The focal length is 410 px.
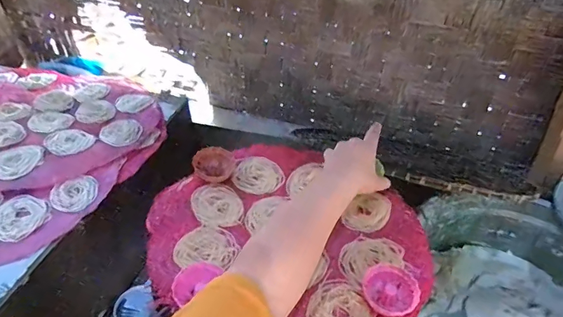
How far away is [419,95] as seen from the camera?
0.89m

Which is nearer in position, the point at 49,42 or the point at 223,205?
the point at 223,205

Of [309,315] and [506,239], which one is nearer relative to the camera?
[309,315]

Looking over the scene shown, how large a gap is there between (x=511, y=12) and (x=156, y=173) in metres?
0.68

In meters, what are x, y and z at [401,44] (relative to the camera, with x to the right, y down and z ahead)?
(0.244, -0.231, 0.826)

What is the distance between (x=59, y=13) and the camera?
1.16 metres

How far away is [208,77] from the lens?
3.558ft

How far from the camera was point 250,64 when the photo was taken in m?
1.00

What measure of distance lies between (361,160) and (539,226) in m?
0.47

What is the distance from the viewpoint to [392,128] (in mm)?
952

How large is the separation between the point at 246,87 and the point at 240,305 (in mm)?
792

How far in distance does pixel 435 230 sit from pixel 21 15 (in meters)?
1.26

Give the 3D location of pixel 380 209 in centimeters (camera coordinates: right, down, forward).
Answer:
(13.9, 7.1, 57.6)

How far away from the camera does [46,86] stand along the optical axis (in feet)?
2.90

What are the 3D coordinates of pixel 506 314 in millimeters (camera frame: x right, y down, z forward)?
(403, 279, 730)

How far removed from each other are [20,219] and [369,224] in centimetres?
50.1

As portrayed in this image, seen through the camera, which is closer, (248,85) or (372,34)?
(372,34)

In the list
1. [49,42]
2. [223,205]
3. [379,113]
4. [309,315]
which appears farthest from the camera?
[49,42]

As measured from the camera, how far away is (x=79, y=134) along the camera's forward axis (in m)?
0.74

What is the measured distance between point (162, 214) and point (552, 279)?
2.378 ft

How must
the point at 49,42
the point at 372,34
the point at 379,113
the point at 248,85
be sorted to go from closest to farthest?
1. the point at 372,34
2. the point at 379,113
3. the point at 248,85
4. the point at 49,42

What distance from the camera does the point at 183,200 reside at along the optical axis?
574 mm

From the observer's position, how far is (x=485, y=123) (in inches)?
34.56
